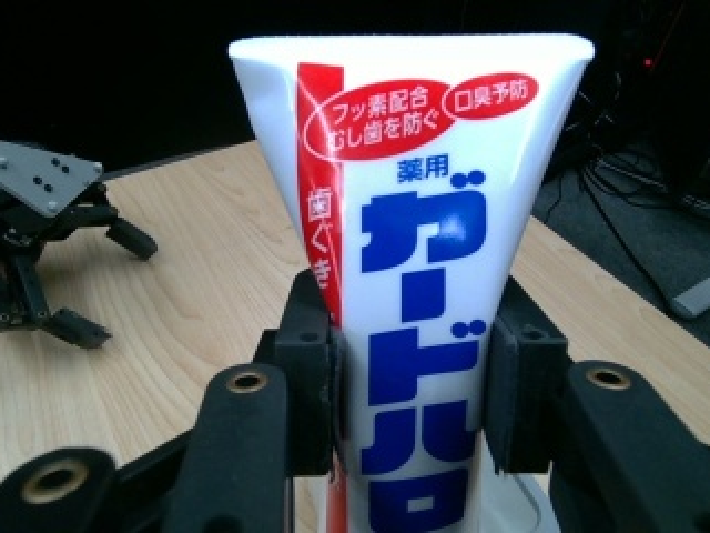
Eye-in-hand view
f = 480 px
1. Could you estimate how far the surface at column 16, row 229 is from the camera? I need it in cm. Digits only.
31.8
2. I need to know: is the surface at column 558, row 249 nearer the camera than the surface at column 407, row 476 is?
No.
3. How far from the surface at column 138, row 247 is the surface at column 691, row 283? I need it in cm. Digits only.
154.6
